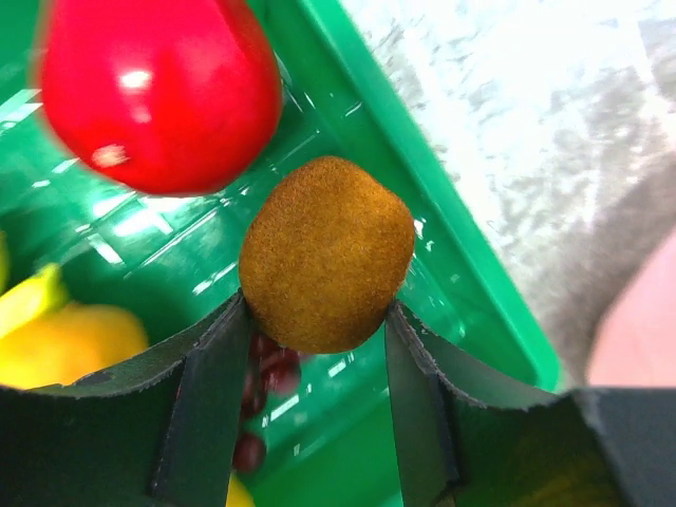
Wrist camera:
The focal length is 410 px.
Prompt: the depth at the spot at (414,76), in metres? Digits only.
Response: 0.197

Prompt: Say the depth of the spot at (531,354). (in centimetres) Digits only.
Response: 17.1

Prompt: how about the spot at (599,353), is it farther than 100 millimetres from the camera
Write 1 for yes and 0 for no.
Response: 1

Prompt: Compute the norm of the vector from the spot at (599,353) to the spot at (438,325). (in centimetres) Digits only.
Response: 9.0

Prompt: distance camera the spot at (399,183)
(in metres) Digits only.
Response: 0.164

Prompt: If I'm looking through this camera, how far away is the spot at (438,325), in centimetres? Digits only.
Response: 22.4

